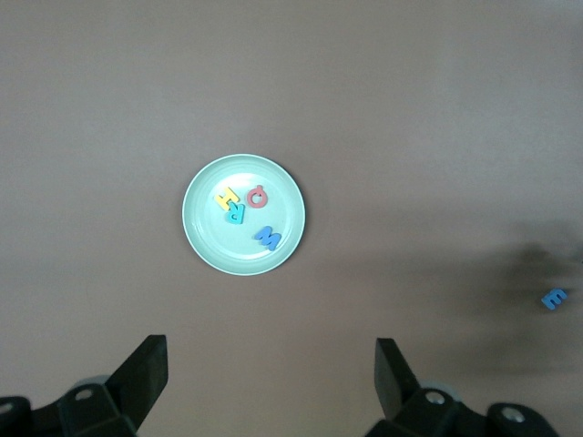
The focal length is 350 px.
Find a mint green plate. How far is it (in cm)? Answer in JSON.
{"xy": [228, 245], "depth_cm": 60.2}
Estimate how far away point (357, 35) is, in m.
0.567
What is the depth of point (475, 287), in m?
0.625
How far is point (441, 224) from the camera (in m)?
0.609
